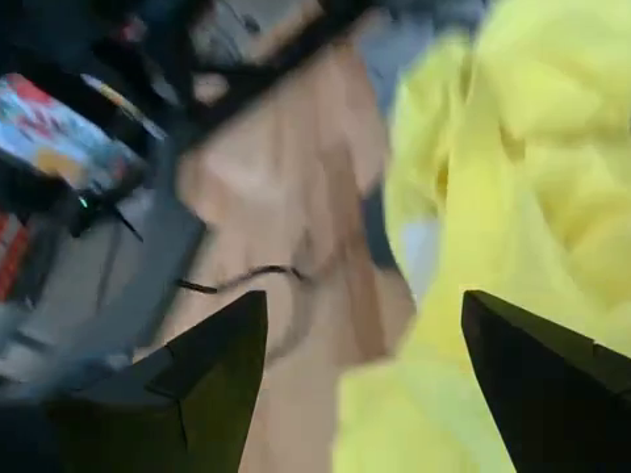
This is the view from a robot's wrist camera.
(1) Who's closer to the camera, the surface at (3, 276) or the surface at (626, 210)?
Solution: surface at (626, 210)
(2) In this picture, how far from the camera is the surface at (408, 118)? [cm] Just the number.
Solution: 26.7
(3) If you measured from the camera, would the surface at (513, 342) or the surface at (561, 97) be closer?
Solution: surface at (513, 342)
